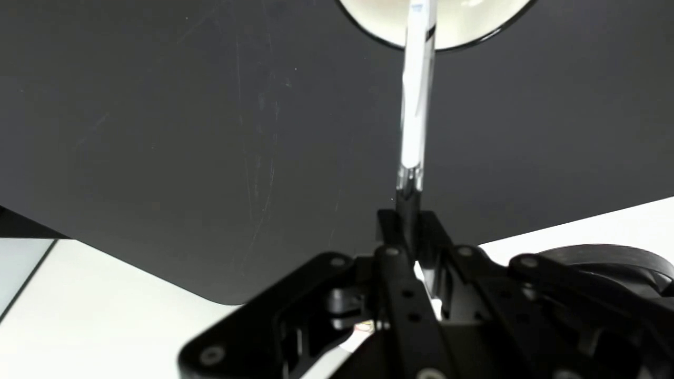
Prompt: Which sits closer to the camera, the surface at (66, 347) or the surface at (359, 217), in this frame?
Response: The surface at (359, 217), it seems.

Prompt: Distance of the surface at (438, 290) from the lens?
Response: The surface at (438, 290) sits about 13.7 cm away.

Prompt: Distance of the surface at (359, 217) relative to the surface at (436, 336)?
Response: Roughly 39.6 cm.

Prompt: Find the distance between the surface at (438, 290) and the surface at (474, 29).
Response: Best guess: 11.9 cm.

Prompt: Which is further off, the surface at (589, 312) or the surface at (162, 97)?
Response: I'd go with the surface at (162, 97).

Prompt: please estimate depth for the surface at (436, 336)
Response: Its depth is about 8.1 cm.

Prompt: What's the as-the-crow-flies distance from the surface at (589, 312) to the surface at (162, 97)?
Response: ~37.3 cm

